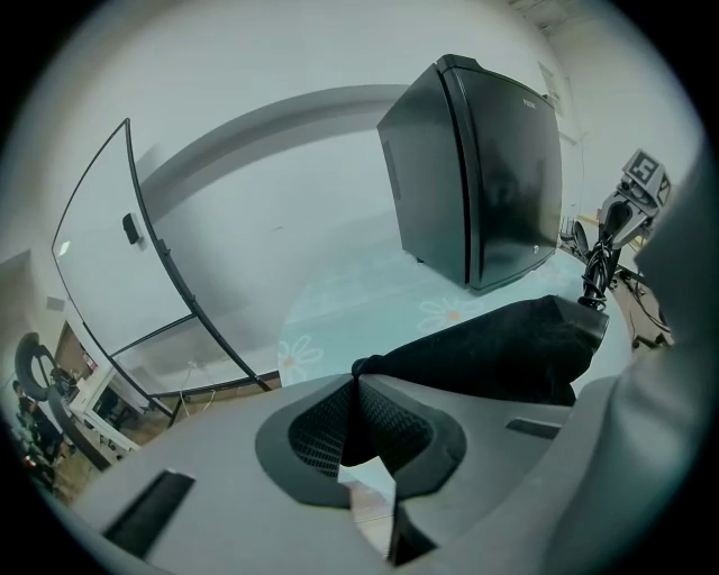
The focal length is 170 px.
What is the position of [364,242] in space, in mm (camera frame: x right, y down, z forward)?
(29, -240, 866)

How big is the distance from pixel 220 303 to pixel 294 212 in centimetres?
67.8

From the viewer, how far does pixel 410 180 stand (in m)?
0.425

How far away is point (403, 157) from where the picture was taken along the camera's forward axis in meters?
0.404

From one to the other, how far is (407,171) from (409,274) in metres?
0.316

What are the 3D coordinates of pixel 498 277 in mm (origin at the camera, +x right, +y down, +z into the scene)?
(321, -23, 326)

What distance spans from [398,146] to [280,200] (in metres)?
0.558

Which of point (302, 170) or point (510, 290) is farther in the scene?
point (302, 170)

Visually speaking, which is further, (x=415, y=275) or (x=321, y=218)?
(x=321, y=218)

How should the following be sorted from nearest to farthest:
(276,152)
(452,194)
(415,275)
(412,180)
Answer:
(452,194)
(412,180)
(415,275)
(276,152)

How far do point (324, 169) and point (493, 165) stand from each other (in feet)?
2.278

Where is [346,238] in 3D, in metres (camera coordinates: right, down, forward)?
(-0.063, -0.251, 0.839)

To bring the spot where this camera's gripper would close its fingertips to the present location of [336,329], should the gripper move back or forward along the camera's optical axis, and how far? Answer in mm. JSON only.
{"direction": "forward", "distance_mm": 293}

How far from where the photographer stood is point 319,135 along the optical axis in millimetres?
598

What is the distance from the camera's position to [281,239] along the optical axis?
0.769 m

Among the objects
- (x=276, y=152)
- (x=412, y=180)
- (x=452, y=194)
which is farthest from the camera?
(x=276, y=152)

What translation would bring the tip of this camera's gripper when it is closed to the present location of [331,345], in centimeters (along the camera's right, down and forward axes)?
(-6.8, 7.4, 25.2)

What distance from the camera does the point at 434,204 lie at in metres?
0.374

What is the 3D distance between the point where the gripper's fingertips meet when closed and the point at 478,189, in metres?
0.329

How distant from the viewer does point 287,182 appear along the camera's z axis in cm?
66.3

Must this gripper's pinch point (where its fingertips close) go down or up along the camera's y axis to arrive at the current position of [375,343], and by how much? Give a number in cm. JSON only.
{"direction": "down", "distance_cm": 6.0}

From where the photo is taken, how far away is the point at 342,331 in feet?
1.287

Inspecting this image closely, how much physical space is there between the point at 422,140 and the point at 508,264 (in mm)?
342

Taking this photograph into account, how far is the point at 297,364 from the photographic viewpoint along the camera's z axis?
0.334 m

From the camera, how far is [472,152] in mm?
208

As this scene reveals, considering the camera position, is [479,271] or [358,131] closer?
[479,271]

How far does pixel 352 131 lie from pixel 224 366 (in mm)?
1646
